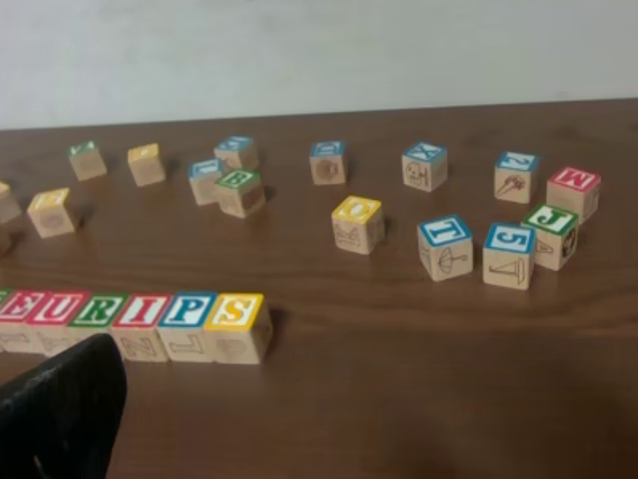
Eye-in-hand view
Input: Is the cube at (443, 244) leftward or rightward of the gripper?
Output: right
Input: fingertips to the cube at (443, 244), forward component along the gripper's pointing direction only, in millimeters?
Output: ~229 mm
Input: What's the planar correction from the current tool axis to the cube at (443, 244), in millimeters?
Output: 43 mm right / 107 mm down
